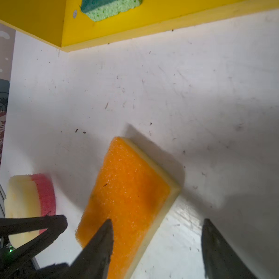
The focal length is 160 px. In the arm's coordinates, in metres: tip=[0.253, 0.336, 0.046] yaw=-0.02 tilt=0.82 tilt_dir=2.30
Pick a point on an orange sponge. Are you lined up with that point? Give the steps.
Orange sponge: at (128, 193)
Spot straight below the gripper: (181, 210)
Error right in the image ≈ -0.036 m
Error up in the image ≈ 0.011 m
Image right, in the arm's axes = (cos(yaw), sin(yaw)) = (cos(-0.02), sin(-0.02)) = (1.000, -0.020)
Image up, in the arm's axes = (-sin(yaw), cos(yaw)) = (0.020, 1.000)
Move = error right × image right + error up × image up = -0.036 × (1.000, -0.020) + 0.011 × (0.020, 1.000) = (-0.036, 0.012) m
Goal = tip + move = (0.253, 0.336) + (-0.036, 0.012) = (0.217, 0.348) m
Length of the move = √((-0.036)² + 0.012²) = 0.038 m
Lined up (within 0.02 m)? 0.038 ≥ 0.02, so no
